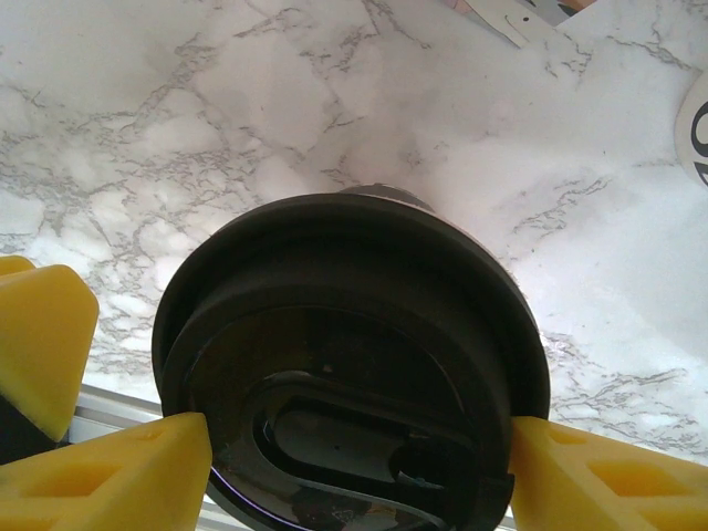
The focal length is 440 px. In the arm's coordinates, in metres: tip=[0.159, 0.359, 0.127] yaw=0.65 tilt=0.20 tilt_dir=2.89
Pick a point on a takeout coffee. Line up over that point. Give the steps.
Takeout coffee: at (354, 332)
Spot straight below the gripper: (355, 434)
Offset right in the image ≈ 0.001 m
Offset up in the image ≈ 0.027 m
Image right, in the arm's axes = (cos(yaw), sin(yaw)) = (cos(0.65), sin(0.65)) = (0.796, 0.605)
Image up, in the arm's axes = (-sin(yaw), cos(yaw)) = (-0.605, 0.796)
Move = offset right × image right + offset up × image up = 0.001 × (0.796, 0.605) + 0.027 × (-0.605, 0.796) = (-0.016, 0.022) m
Goal = tip + move = (0.159, 0.359) + (-0.016, 0.022) = (0.143, 0.381) m
Length of the move = √((-0.016)² + 0.022²) = 0.027 m
Lined up before moving (within 0.02 m)? 0.027 ≥ 0.02, so no
